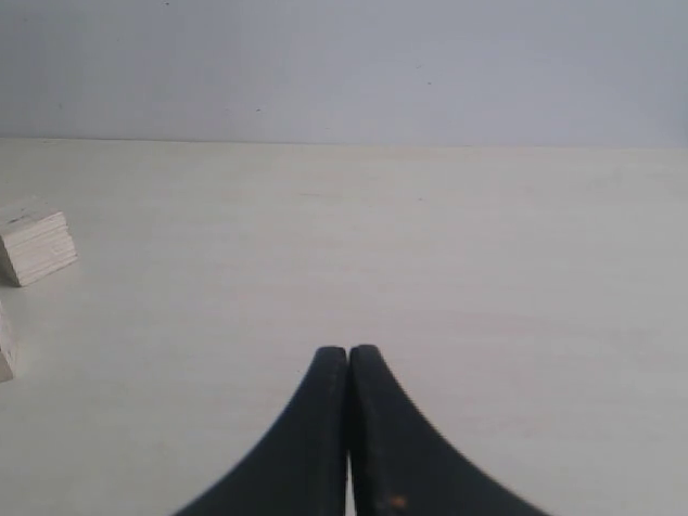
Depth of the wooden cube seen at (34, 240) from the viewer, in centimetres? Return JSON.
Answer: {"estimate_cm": 42.6}
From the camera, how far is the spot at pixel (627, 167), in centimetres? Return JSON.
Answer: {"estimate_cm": 62.4}
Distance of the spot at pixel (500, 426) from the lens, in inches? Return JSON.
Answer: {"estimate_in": 12.9}
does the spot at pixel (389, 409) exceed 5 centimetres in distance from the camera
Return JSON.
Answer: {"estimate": true}
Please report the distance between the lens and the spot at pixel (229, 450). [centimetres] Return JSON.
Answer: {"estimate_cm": 31.3}
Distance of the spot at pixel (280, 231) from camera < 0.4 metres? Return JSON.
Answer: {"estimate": false}
